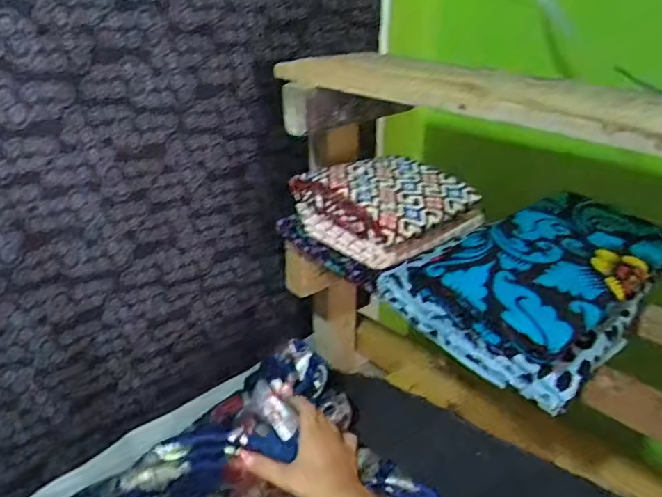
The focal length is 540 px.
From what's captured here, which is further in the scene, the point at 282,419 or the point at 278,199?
the point at 278,199

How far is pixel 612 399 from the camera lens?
0.442 metres

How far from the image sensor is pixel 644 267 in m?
0.520

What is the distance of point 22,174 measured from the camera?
1.704 feet

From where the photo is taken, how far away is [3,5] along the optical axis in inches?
18.36

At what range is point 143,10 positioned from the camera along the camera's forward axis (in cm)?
54.9

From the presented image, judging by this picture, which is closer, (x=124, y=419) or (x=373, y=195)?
(x=373, y=195)

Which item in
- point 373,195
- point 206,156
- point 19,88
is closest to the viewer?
point 19,88

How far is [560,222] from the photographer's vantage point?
57.3 centimetres

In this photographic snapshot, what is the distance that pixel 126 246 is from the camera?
621mm

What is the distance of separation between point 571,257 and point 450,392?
1.028 ft

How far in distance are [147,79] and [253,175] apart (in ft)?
0.591

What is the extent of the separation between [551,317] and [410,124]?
1.885ft

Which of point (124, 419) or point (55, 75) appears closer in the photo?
point (55, 75)

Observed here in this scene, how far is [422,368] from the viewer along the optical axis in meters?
0.787

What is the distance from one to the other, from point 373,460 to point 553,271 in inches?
11.39

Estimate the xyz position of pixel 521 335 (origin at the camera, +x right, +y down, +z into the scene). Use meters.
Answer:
(0.155, 0.070, 0.439)

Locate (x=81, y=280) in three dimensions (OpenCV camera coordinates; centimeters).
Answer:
(-27.6, 3.5, 59.9)

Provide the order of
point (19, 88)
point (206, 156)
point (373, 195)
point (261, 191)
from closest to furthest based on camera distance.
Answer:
point (19, 88)
point (373, 195)
point (206, 156)
point (261, 191)

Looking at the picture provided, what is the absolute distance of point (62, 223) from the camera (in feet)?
1.847

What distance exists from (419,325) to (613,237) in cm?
21.6

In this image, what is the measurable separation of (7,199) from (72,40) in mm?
164

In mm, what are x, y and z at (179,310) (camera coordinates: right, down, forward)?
(-197, 81, 703)
